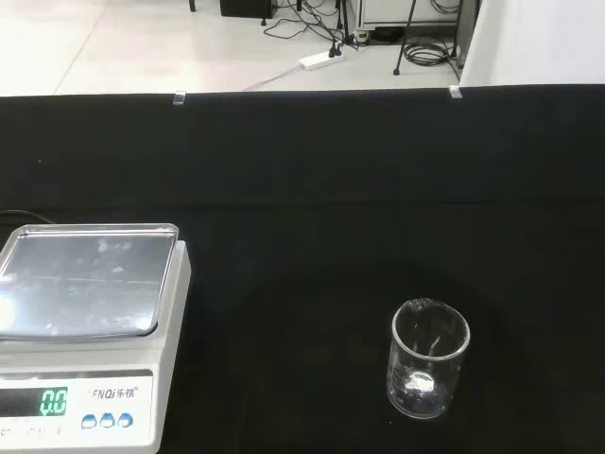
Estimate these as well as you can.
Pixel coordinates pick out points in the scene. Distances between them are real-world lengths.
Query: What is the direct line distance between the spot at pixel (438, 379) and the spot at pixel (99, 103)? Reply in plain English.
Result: Between the spot at pixel (438, 379) and the spot at pixel (99, 103), the distance is 57.6 cm.
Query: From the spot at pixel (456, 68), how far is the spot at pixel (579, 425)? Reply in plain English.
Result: The Euclidean distance from the spot at pixel (456, 68) to the spot at pixel (579, 425) measures 212.8 cm.
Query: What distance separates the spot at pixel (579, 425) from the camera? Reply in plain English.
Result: Looking through the camera, the spot at pixel (579, 425) is about 54.7 cm away.
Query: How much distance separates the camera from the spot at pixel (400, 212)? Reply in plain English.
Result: Relative to the camera, the spot at pixel (400, 212) sits at a depth of 78.3 cm.
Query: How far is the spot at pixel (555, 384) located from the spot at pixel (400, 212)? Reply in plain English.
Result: The real-world distance between the spot at pixel (555, 384) and the spot at pixel (400, 212) is approximately 29.5 cm.
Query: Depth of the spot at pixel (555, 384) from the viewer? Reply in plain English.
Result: The z-distance from the camera to the spot at pixel (555, 384) is 58.0 cm.
